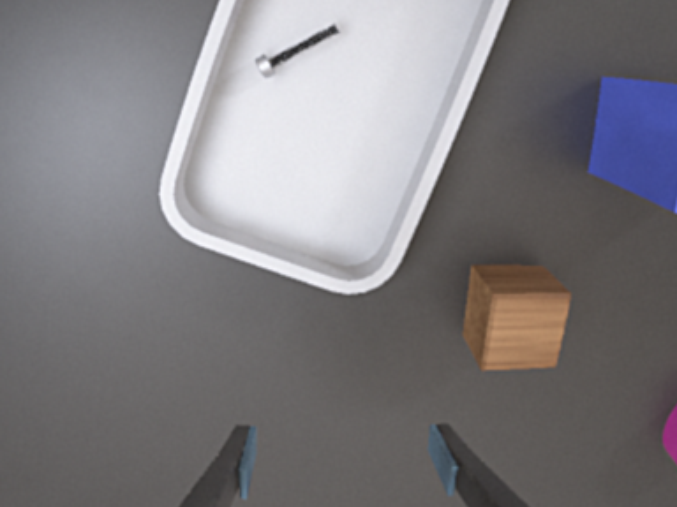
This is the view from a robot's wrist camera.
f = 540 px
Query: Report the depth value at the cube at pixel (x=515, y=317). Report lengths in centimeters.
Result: Roughly 17.3 centimetres.
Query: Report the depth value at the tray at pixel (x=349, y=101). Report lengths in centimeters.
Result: Roughly 17.3 centimetres.
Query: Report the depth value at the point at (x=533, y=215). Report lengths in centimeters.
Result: Roughly 19.2 centimetres.
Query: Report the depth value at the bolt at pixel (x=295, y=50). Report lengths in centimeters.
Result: Roughly 16.2 centimetres.
